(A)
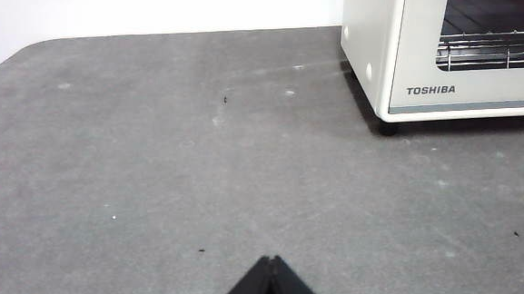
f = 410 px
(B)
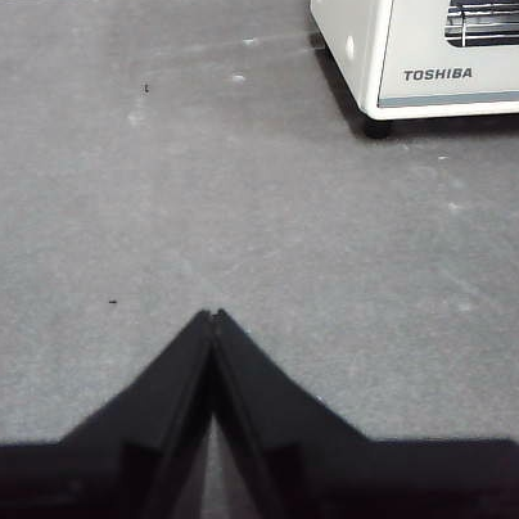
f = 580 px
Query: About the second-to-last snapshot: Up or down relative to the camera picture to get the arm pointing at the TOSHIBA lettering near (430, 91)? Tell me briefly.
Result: Head up to aim at the TOSHIBA lettering near (430, 91).
